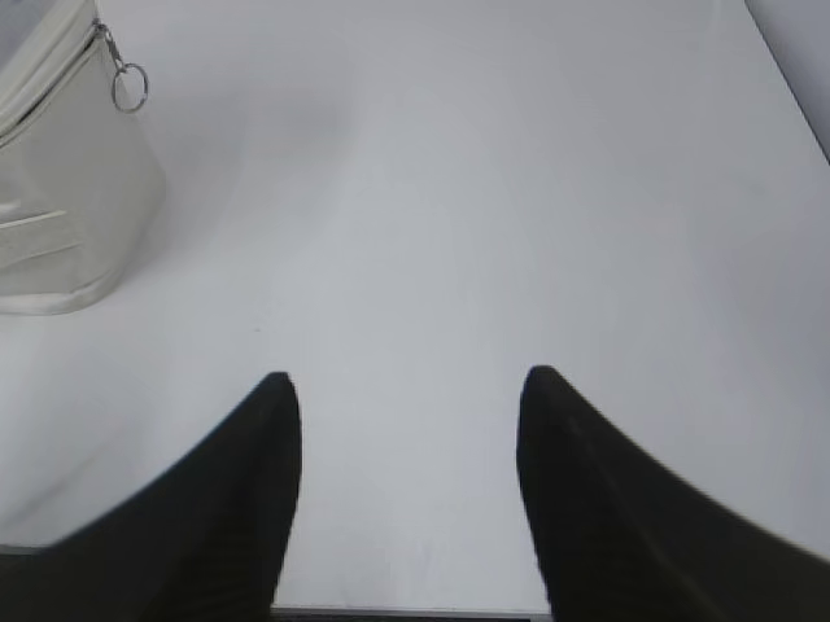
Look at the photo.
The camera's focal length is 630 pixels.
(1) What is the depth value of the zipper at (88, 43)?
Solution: 13.5 in
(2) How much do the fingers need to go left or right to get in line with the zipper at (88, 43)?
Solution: 6.6 in to the left
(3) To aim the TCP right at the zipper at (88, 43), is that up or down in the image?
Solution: up
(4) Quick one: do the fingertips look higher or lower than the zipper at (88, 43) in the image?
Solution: lower
